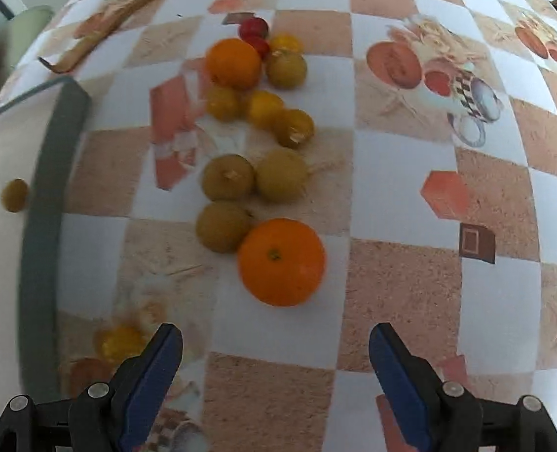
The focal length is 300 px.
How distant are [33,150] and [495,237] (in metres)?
0.350

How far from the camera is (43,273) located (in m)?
0.149

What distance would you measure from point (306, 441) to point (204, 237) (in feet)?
0.377

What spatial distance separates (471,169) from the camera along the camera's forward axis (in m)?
0.157

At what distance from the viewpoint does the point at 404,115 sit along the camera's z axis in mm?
172

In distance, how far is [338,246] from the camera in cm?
15.2

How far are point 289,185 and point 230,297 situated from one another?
6.4 centimetres

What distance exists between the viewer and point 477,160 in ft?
0.520

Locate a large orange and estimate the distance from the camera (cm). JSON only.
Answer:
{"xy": [280, 260], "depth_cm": 12.3}

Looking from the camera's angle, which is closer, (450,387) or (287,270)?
(450,387)

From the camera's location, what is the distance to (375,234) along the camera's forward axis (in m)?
0.152

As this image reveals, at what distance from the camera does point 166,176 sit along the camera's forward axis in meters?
0.175

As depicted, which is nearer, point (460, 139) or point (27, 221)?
point (27, 221)

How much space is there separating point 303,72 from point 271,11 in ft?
0.351

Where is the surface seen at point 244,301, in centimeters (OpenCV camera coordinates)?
(-1.7, 3.8, 14.8)

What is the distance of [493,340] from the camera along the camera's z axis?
0.127m

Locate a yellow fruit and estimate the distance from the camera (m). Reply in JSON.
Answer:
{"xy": [119, 341], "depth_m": 0.132}

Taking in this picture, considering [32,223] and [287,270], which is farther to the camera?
[32,223]

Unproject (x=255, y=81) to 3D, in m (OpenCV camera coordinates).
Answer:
(-0.014, -0.092, 0.176)
